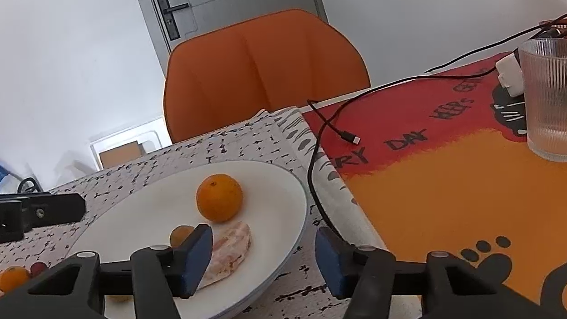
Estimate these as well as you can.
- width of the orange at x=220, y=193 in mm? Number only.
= 40
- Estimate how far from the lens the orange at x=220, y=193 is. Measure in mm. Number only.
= 281
